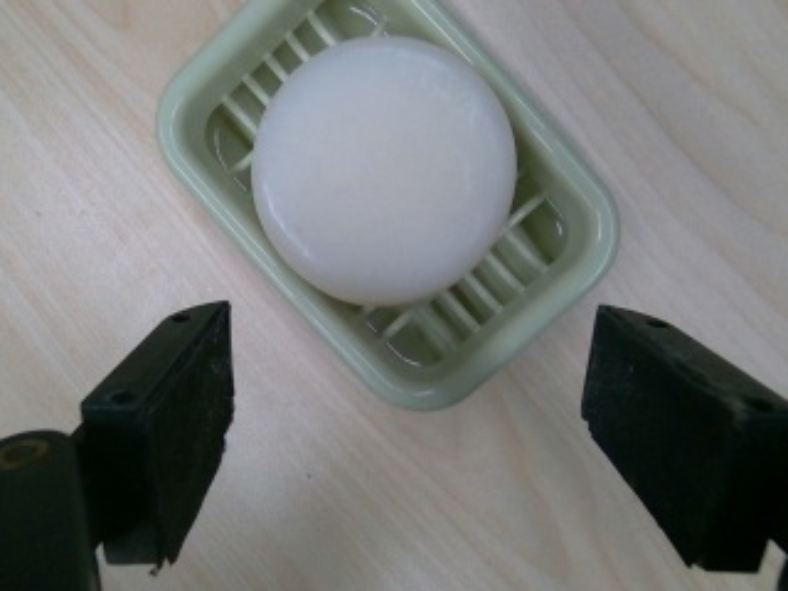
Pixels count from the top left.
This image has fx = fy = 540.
For the longest reach from an image edge to the pale green slatted soap dish at pixel (560, 274), should the arm enter from the right or left edge?
left
To keep the part of the pale green slatted soap dish at pixel (560, 274) in the shot while discarding one half, left or right, which half goes?
left
